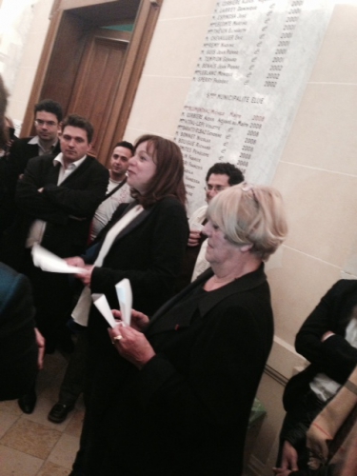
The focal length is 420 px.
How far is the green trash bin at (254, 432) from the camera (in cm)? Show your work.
Edge pixels: (262, 405), (243, 467)
Actual size: about 37.0 cm
Size in the image = sqrt((262 - 243)^2 + (467 - 405)^2) = 65 px
Depth = focal length * actual size / size in the image = 420 * 37.0 / 65 = 239.1 cm
